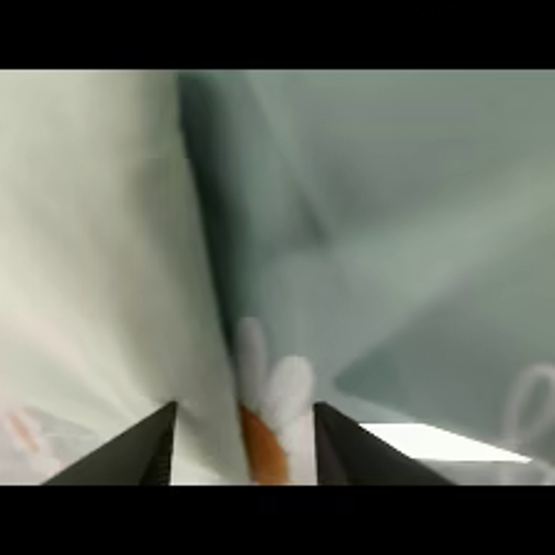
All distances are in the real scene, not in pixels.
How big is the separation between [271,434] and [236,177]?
0.097 m

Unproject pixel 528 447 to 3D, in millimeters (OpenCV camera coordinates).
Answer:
(67, 33, 134)

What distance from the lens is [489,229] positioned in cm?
11.5

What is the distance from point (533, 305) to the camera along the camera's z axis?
11.6 centimetres

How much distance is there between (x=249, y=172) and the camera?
155mm

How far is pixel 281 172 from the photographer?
5.80 inches

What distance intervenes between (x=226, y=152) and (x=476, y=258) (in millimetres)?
73

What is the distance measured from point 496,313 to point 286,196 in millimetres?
60

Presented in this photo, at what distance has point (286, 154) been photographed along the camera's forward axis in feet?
0.471

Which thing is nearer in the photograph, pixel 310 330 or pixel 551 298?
pixel 551 298

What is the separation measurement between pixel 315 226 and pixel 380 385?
0.048m

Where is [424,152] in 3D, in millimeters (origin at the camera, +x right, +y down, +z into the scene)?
(38, -32, 117)

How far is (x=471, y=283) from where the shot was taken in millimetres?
124

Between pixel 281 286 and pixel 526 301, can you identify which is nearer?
pixel 526 301

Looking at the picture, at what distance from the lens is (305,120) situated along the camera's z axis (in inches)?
5.30

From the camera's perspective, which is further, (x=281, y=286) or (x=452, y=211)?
(x=281, y=286)

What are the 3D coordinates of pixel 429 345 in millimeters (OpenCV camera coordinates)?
(47, 9, 140)

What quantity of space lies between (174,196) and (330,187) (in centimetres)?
5.5

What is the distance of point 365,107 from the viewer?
0.402 feet

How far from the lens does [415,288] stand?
0.135m

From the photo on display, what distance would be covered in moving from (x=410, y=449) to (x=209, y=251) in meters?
0.086
